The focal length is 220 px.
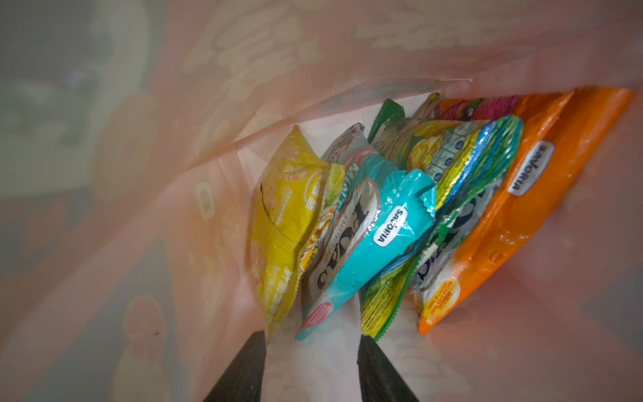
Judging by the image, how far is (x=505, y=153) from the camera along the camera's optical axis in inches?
4.85

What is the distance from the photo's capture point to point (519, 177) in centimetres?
13.2

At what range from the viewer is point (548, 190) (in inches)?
4.98

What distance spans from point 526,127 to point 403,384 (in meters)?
0.143

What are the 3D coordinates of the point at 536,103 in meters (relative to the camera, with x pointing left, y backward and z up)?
(-0.122, -0.121, 0.056)

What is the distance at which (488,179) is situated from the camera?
0.127 meters

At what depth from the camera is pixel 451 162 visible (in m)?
0.133

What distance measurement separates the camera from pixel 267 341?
0.565 feet

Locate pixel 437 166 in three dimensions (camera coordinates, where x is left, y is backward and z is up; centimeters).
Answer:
(-7.8, -13.8, 2.7)

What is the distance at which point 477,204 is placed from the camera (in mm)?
143

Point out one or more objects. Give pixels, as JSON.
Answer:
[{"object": "bag", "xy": [139, 208]}]

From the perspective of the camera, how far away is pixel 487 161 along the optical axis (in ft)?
0.416

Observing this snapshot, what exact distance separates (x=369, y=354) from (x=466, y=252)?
0.385ft

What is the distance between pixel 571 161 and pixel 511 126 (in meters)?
0.035
